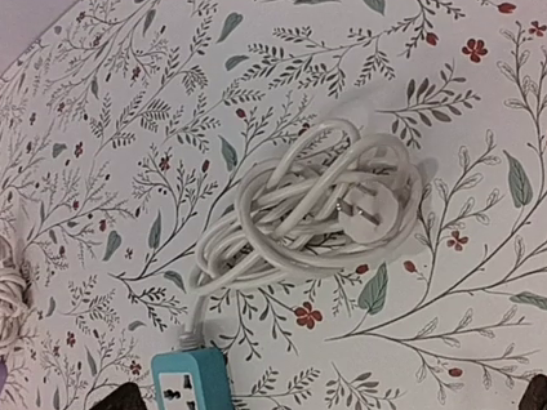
camera range to the spot at (22, 97):
55.4 cm.
depth offset the spot at (32, 89) relative to the spot at (449, 129):
28.5 cm.
point-to-point distance the spot at (127, 54)–the spot at (201, 29):
10.4 cm.
